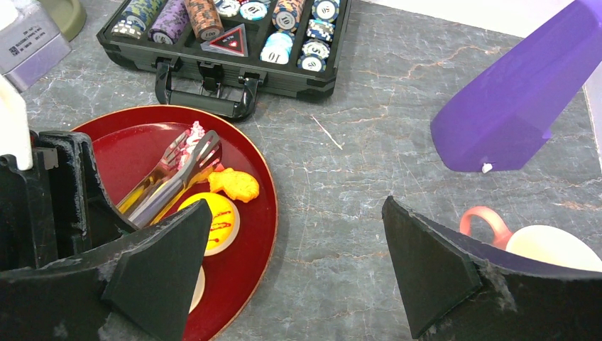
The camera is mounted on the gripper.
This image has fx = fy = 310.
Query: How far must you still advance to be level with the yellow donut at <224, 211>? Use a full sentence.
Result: Measured along the approach axis, the fingertips are short of the yellow donut at <224, 211> by 9.0 cm.
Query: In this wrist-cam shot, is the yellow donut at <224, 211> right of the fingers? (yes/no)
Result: No
